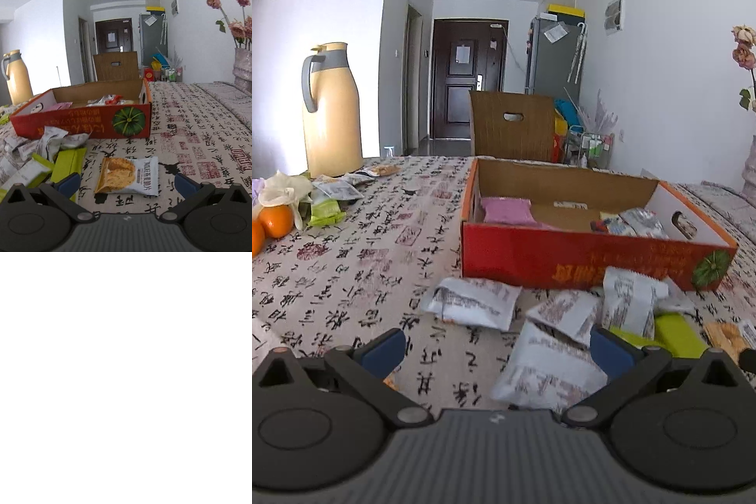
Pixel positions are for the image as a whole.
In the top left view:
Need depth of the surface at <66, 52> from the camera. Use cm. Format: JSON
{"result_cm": 243.4}

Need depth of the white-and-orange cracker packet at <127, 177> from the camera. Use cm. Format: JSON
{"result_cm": 12.8}

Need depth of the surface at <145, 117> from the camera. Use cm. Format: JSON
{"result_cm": 24.5}

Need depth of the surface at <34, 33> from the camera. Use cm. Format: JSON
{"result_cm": 212.2}

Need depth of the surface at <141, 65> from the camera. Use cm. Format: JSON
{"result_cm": 294.1}

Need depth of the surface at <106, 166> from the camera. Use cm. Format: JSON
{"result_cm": 14.4}

